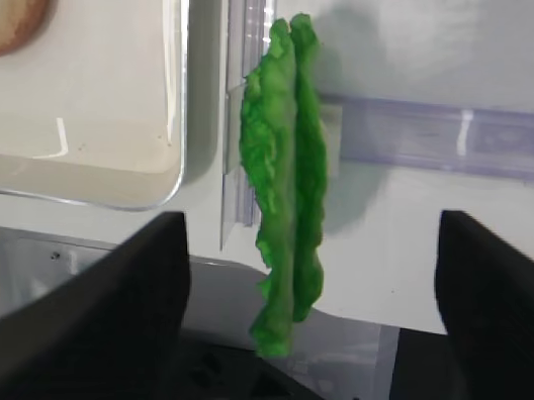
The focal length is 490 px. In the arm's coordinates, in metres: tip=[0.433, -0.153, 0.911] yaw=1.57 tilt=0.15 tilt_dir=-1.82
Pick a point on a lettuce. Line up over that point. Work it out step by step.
Lettuce: pixel (282, 189)
Going straight down, the gripper lands at: (328, 181)
Offset right in the image ≈ -0.010 m
Offset up in the image ≈ 0.007 m
Image right, in the arm's axes = (cos(yaw), sin(yaw)) = (cos(1.57), sin(1.57)) = (0.001, 1.000)
Image up, in the arm's axes = (-sin(yaw), cos(yaw)) = (-1.000, 0.001)
Move = offset right * image right + offset up * image up = -0.010 * (0.001, 1.000) + 0.007 * (-1.000, 0.001) = (-0.007, -0.010) m
Goal = tip + move = (0.433, -0.153) + (-0.007, -0.010) = (0.426, -0.163) m
Distance to move = sqrt((-0.007)^2 + (-0.010)^2) = 0.012 m
Lined up before the move (within 0.02 m)? 0.012 < 0.02, so yes
